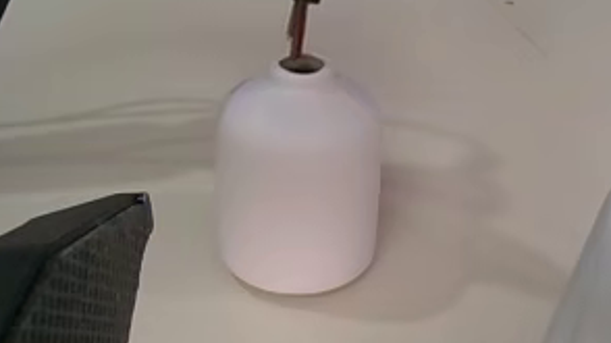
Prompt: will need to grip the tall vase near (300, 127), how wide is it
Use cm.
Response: Approx. 7.1 centimeters.

